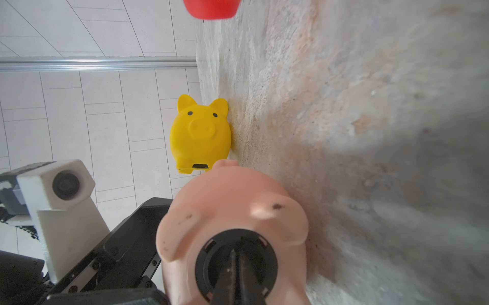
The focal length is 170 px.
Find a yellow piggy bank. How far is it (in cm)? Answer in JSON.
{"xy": [201, 131], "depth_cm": 25.1}
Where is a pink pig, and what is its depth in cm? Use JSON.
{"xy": [233, 197], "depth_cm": 9.7}
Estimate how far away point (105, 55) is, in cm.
65.5
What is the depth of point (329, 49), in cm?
8.4
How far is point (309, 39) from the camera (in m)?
0.096
